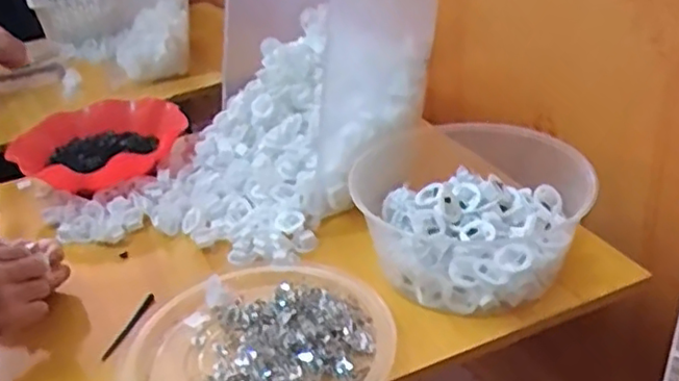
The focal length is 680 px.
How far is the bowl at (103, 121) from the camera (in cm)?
92.9
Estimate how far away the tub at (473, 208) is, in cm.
70.8
